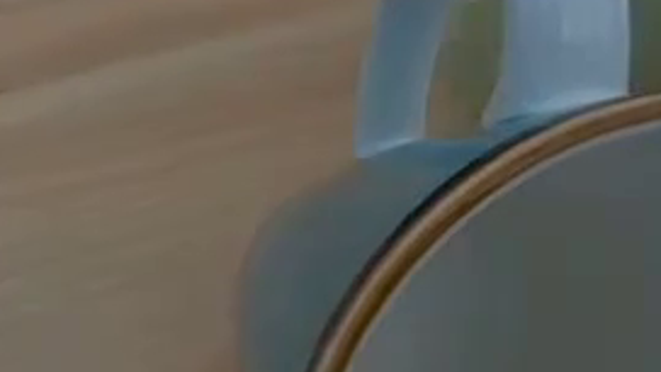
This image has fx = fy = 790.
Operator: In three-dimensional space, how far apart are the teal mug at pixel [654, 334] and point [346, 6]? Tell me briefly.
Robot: My estimate is 231 mm.
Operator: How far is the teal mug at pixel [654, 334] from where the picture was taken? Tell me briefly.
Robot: I'd estimate 128 mm.
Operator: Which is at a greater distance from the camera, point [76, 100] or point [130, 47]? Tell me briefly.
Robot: Point [130, 47] lies farther out.
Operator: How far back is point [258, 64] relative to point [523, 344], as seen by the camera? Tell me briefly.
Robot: My estimate is 139 mm.
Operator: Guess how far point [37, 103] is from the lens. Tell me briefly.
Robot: Roughly 222 mm.
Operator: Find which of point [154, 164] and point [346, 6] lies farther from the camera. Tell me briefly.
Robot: That would be point [346, 6].
